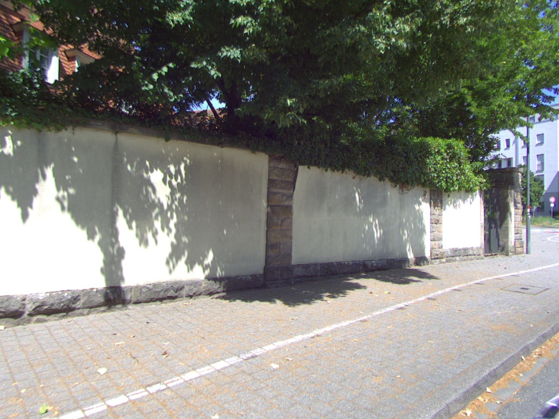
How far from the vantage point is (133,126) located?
525 cm

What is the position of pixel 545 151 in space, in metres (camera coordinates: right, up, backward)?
(37.61, 7.94, -60.70)

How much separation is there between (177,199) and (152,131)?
101 centimetres

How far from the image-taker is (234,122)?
7.71 meters

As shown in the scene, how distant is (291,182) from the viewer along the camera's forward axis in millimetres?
7254

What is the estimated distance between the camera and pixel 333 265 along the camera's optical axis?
7.88m

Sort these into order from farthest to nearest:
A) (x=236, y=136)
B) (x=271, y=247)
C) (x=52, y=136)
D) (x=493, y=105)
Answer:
(x=493, y=105) → (x=271, y=247) → (x=236, y=136) → (x=52, y=136)

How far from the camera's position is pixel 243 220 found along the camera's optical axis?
21.7 ft

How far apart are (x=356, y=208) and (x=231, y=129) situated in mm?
3163

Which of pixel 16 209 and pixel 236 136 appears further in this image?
pixel 236 136

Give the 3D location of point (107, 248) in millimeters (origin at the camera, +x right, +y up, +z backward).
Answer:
(-2273, -505, -5064)

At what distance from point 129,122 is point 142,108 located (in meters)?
0.63

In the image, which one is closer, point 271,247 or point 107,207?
point 107,207

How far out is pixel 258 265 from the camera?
679 centimetres

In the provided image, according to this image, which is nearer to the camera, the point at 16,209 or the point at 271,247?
the point at 16,209

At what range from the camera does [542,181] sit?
5588 cm

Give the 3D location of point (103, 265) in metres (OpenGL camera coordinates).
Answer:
(-2.32, -0.71, -5.01)

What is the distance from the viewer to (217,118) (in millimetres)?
8662

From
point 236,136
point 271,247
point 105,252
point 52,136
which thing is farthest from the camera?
point 271,247

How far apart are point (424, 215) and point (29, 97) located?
29.1 feet

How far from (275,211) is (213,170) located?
4.54 feet

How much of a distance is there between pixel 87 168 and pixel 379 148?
6456 millimetres

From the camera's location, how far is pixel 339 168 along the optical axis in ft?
26.7
